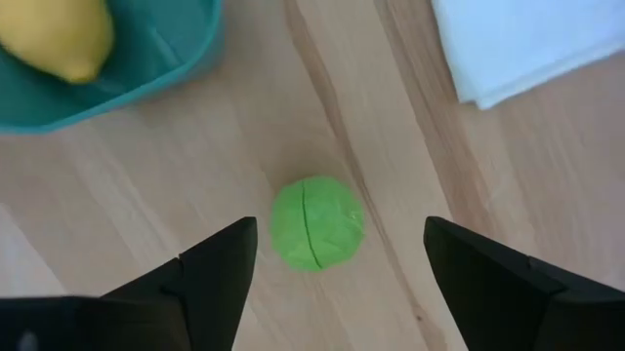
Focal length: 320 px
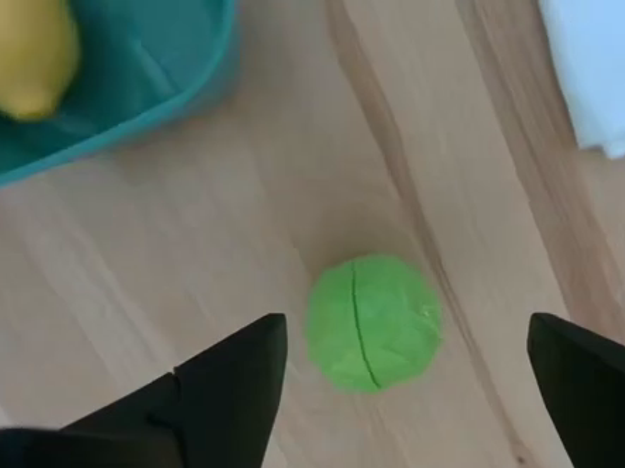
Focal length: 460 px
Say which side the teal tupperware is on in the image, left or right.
left
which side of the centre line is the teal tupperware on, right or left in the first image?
left
